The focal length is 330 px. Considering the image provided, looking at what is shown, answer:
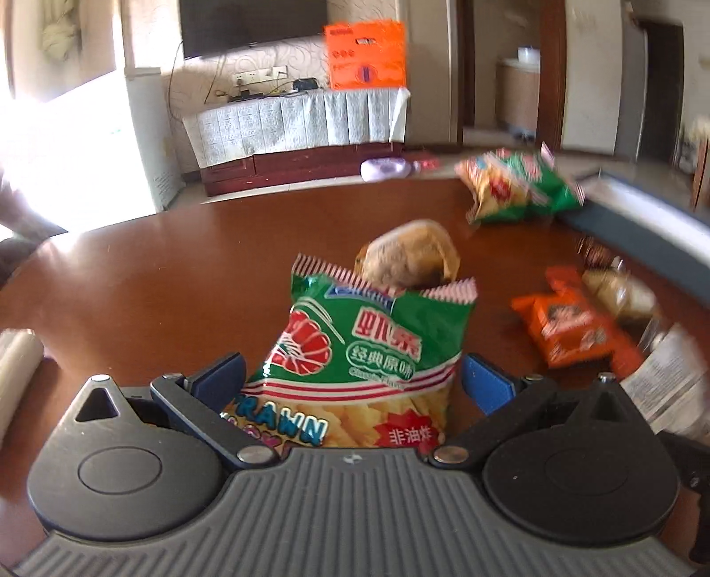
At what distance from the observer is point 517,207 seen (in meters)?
0.314

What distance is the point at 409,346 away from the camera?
14.9 cm

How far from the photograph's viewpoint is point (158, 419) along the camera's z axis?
0.082m

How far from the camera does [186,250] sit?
32.9 cm

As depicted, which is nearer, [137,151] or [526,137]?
[137,151]

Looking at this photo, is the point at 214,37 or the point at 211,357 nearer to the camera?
the point at 211,357

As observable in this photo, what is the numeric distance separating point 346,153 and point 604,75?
8.478ft

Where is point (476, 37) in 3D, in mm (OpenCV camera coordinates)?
(1334, -2597, 2745)

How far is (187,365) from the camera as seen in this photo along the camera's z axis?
0.649ft

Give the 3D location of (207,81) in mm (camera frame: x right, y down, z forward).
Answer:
(-953, -1266, 1727)

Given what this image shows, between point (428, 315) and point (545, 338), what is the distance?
0.086m

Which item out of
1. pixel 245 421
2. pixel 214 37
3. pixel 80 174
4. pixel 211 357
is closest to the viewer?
pixel 245 421

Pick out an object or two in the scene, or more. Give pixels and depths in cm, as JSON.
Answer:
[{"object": "brown table", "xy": [178, 275], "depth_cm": 29.0}, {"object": "tan wrapped snack", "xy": [411, 260], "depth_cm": 23.1}, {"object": "green prawn-cracker bag", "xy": [368, 355], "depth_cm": 13.9}, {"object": "orange packet", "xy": [573, 324], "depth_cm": 17.9}]

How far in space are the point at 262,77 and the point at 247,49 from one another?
0.763ft

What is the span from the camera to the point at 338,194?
418 millimetres

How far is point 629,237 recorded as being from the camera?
0.263 m

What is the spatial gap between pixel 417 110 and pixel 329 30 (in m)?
0.897

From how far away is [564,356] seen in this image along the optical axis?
0.553 feet
